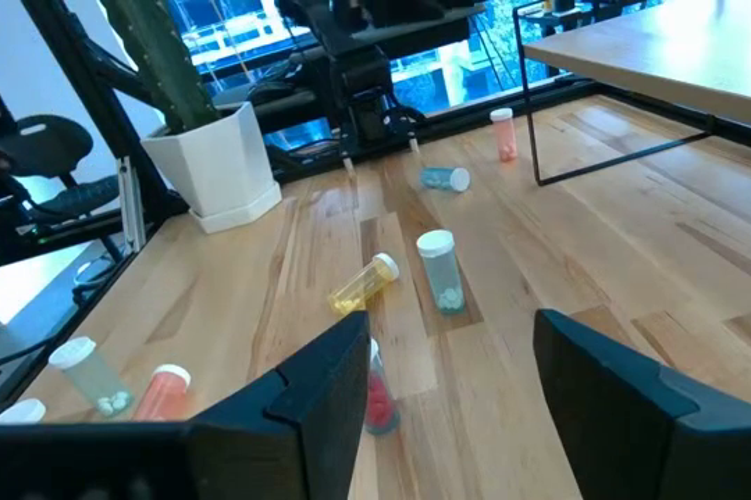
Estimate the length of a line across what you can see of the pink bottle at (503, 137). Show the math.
Physical span ≈ 6.9 cm
Opposite edges: (500, 108), (507, 161)
Span in the image = √((507 − 500)² + (161 − 108)²) = 53 px
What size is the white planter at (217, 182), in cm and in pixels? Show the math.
Physical span ≈ 13.1 cm
Opposite edges: (198, 130), (233, 227)
Span in the image = √((233 − 198)² + (227 − 130)²) = 103 px
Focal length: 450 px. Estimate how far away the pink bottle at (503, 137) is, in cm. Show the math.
Depth = focal length × physical span ÷ span in the image = 450 × 6.9 ÷ 53 = 58.6 cm
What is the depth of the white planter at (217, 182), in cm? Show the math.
Depth = focal length × physical span ÷ span in the image = 450 × 13.1 ÷ 103 = 57.2 cm
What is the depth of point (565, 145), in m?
0.57
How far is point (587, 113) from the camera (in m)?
0.65
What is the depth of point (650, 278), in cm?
32.2
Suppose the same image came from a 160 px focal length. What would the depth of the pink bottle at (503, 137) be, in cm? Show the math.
Depth = focal length × physical span ÷ span in the image = 160 × 6.9 ÷ 53 = 20.8 cm
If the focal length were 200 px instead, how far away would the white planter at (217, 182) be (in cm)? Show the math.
Depth = focal length × physical span ÷ span in the image = 200 × 13.1 ÷ 103 = 25.4 cm
